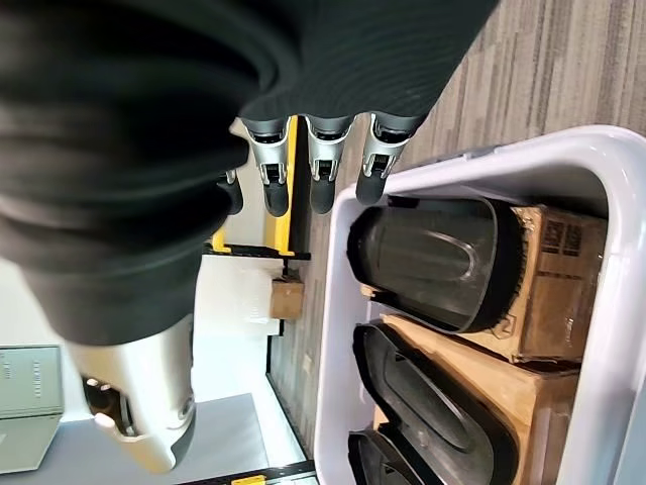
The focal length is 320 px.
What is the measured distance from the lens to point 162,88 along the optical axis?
1.89 inches

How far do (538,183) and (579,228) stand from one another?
6.2cm

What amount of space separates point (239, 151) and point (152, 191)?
0.020 meters

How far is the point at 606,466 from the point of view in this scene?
18.9 centimetres

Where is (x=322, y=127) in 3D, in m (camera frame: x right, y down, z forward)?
(0.006, -0.053, 0.130)

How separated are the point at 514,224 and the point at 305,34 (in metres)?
0.286

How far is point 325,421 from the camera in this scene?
1.920 feet

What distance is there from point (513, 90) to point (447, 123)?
158mm

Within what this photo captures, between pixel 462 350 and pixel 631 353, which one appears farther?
pixel 462 350

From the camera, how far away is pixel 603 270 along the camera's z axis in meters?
0.191

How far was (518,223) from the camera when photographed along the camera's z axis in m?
0.282

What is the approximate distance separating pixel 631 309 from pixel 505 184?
15.2 centimetres

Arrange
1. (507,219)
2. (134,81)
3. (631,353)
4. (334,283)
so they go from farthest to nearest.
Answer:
(334,283)
(507,219)
(631,353)
(134,81)

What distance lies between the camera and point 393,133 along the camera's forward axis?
11.8 centimetres

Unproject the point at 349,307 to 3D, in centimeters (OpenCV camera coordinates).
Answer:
(7.2, 8.3, 54.3)

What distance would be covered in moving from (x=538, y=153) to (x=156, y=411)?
0.974ft

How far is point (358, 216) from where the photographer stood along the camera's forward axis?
0.487 metres

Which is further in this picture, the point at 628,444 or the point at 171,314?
the point at 628,444

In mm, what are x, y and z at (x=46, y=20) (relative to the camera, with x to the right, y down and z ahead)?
(-32, -29, 39)

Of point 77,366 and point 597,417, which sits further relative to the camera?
point 597,417

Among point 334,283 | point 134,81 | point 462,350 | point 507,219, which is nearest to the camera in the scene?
point 134,81

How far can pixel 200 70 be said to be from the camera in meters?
0.050

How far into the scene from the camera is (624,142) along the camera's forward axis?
0.652 feet
